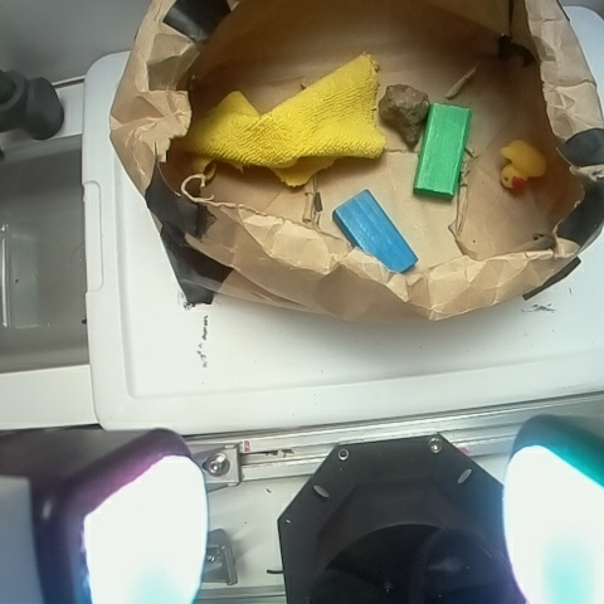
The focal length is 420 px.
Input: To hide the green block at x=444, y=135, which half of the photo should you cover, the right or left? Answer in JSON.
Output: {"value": "right"}
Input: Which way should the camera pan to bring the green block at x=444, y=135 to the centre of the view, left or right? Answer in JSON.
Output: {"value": "right"}
